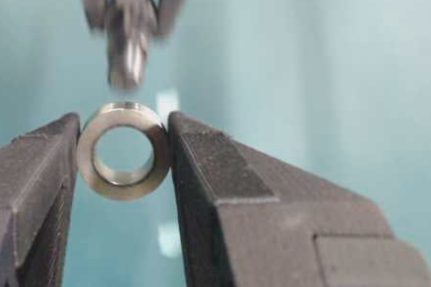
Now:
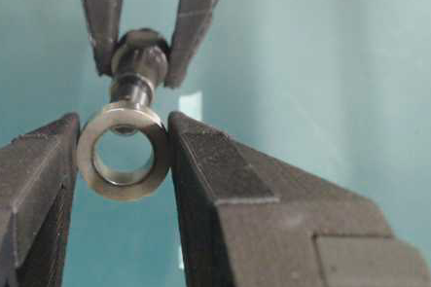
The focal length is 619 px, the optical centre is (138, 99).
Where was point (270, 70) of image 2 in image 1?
[237, 66]
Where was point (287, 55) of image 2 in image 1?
[252, 52]
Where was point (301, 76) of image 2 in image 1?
[264, 70]
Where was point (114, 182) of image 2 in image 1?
moved
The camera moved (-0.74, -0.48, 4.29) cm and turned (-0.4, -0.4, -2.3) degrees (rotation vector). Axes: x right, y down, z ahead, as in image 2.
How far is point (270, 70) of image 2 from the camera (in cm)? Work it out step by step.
Same point in image 1: (237, 66)
Lens distortion: small
Corrected for the turn = (237, 66) rotated by (0.4, 0.4, 2.3) degrees = (243, 66)
Parallax in x = 243 − 270 = -27 px
Pixels from centre = 243 − 138 = 105 px
Depth = (focal length × move right − pixels from centre × move ahead) ÷ parallax = (619 × (-0.74) − 105 × 4.29) ÷ (-27) = (-458.06 − 450.45) ÷ (-27) = -908.51 ÷ (-27) = 33.6 cm
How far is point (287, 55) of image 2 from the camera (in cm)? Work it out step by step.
Same point in image 1: (252, 52)
Lens distortion: small
Corrected for the turn = (252, 52) rotated by (0.4, 0.4, 2.3) degrees = (258, 52)
Parallax in x = 258 − 287 = -29 px
Pixels from centre = 258 − 138 = 120 px
Depth = (focal length × move right − pixels from centre × move ahead) ÷ parallax = (619 × (-0.74) − 120 × 4.29) ÷ (-29) = (-458.06 − 514.8) ÷ (-29) = -972.86 ÷ (-29) = 33.5 cm
